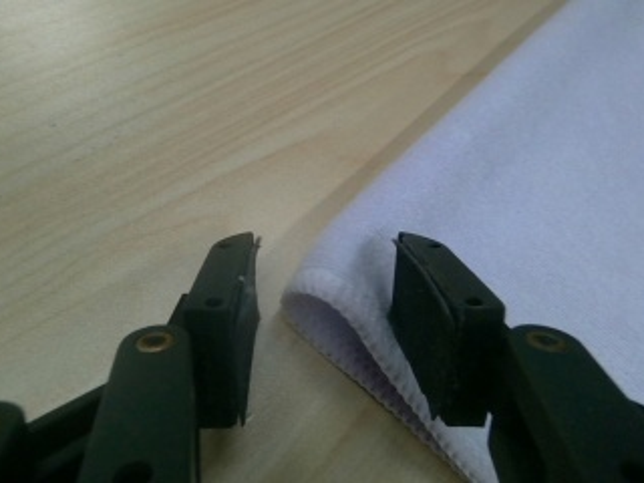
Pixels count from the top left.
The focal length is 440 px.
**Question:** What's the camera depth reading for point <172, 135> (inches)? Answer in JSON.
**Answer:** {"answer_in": 5.0}

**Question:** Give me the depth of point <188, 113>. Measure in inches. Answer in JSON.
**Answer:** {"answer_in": 5.3}

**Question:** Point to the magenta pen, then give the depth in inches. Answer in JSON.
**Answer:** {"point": null, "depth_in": null}

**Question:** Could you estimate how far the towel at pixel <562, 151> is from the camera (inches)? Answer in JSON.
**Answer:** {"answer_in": 6.9}

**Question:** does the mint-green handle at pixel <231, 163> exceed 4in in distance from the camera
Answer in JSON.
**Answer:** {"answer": null}

